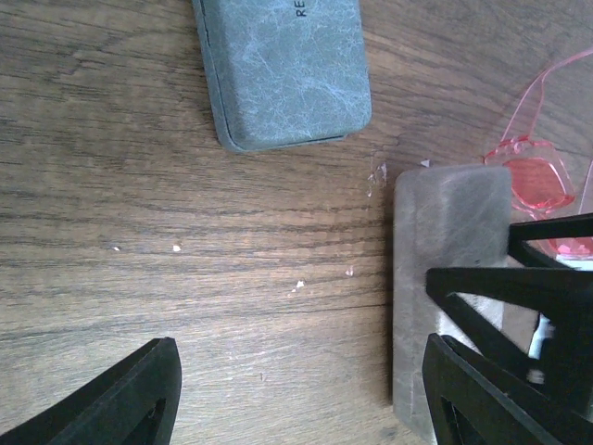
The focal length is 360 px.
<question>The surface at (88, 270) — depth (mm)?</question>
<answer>147 mm</answer>
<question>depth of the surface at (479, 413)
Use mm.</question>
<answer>67 mm</answer>
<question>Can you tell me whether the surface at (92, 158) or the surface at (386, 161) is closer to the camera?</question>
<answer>The surface at (92, 158)</answer>
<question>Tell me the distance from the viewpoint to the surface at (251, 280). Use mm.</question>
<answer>184 mm</answer>
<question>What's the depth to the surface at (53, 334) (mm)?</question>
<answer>143 mm</answer>
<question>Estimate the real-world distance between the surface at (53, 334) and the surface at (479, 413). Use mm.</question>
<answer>153 mm</answer>
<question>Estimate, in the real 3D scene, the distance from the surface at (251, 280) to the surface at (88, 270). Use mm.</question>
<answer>73 mm</answer>
